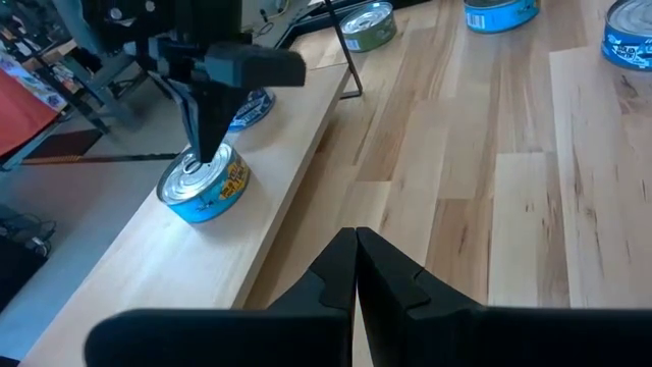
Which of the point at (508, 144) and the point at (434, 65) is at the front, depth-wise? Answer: the point at (508, 144)
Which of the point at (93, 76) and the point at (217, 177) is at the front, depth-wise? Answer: the point at (217, 177)
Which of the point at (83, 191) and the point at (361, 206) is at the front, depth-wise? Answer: the point at (361, 206)
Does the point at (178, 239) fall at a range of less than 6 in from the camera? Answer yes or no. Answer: no
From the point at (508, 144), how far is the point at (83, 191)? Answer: 124.7 in
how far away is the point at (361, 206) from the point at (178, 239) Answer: 6.8 in
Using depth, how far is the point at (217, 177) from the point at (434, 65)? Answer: 11.5 in
